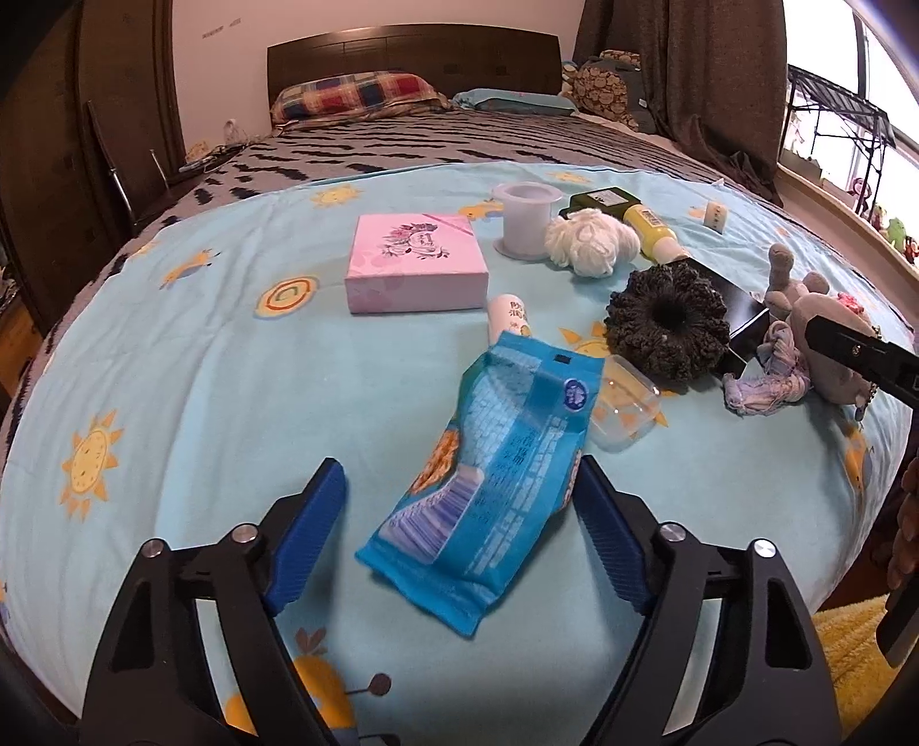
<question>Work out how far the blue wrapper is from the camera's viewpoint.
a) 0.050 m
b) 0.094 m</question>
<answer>b</answer>
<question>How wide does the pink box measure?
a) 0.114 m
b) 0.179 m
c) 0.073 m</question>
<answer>c</answer>
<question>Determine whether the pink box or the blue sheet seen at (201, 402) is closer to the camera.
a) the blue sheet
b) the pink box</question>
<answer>a</answer>
